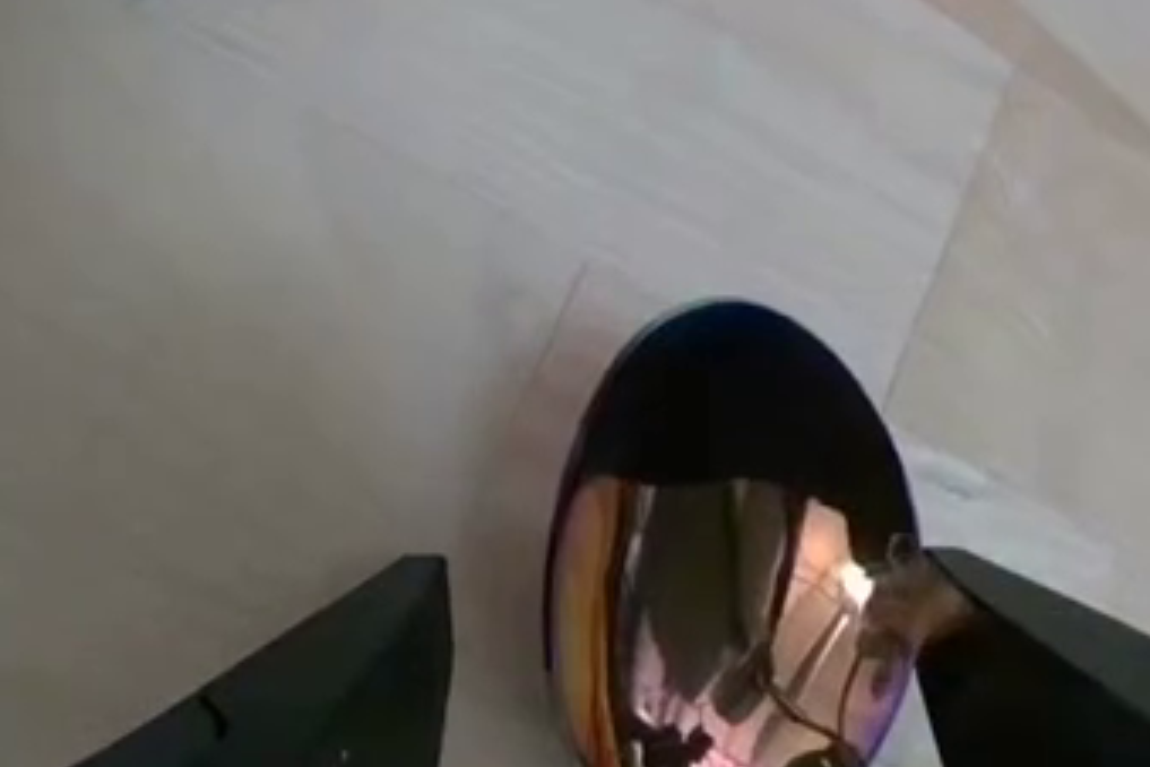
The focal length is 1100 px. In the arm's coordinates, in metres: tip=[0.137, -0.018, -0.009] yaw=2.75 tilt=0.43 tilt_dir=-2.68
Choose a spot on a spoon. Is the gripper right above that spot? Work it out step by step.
Spoon: pixel (737, 585)
Spot straight below the gripper: (670, 586)
Gap right in the picture ~ 0.004 m
Gap up in the picture ~ 0.002 m
Picture right, in the arm's axes = (cos(yaw), sin(yaw)) = (cos(2.75), sin(2.75)) = (-0.924, 0.382)
Picture up, in the arm's axes = (-sin(yaw), cos(yaw)) = (-0.382, -0.924)
Move = gap right * picture right + gap up * picture up = 0.004 * (-0.924, 0.382) + 0.002 * (-0.382, -0.924) = (-0.004, 0.000) m
Target = tip + move = (0.137, -0.018) + (-0.004, 0.000) = (0.133, -0.018) m
Distance to move = sqrt((-0.004)**2 + 0.000**2) = 0.004 m
Lined up (within 0.02 m)? 0.004 < 0.02, so yes
